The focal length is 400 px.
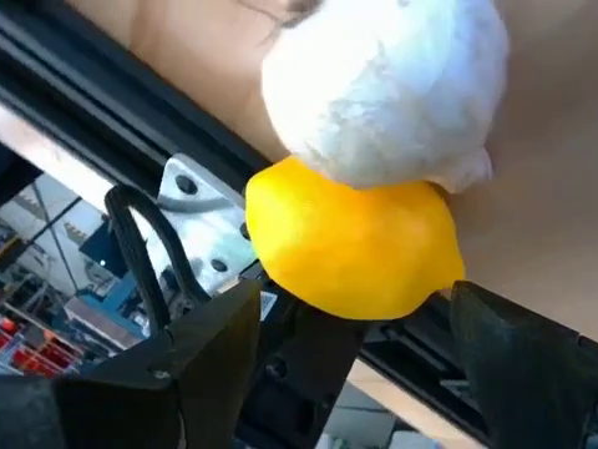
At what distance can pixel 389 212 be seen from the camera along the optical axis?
104 mm

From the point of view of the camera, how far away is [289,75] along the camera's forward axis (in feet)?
0.24

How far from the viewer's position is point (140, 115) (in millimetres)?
147

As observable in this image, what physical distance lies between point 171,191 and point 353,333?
3.58 inches

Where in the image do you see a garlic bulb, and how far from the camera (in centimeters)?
[384, 86], 6.4 centimeters

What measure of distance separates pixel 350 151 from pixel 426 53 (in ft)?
0.07

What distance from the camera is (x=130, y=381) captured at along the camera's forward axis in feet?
0.19

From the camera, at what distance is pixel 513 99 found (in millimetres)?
97

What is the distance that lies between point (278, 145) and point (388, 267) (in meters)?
0.07

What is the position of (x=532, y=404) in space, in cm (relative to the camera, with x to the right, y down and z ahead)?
(3.9, 3.0, 6.5)

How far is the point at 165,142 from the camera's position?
14.9 cm

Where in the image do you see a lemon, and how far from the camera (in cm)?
(354,250), 10.3 cm

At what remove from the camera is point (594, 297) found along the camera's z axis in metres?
0.14

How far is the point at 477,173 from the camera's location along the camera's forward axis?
0.11 m

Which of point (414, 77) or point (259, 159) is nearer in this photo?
point (414, 77)

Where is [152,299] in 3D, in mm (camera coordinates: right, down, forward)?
(-55, 29, 153)

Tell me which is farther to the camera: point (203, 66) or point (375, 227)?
point (203, 66)

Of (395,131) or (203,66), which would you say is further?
(203,66)

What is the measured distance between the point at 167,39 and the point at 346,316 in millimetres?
109
